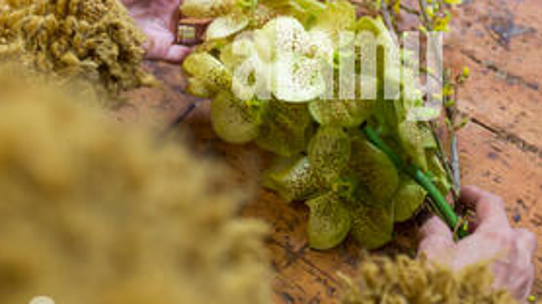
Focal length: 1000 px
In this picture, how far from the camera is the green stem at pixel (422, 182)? The green stem at pixel (422, 182) sits about 0.802 m away.
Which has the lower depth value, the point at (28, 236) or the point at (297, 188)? Pretty sure it's the point at (28, 236).
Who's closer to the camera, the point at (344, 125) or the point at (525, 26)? It's the point at (344, 125).
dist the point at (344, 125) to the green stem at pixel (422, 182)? That's roughly 0.080 m.
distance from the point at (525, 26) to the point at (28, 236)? They're about 0.559 m apart.
